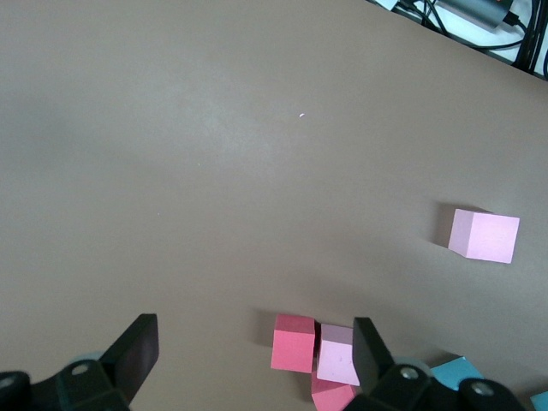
the pink block at pixel (482, 235) fingertip range: 40.3 cm
gripper-frame in-plane gripper move to the matte pink foam cube at pixel (336, 366): right 9.6 cm and down 19.3 cm
end effector approach distance the matte pink foam cube at pixel (336, 366): 30.0 cm
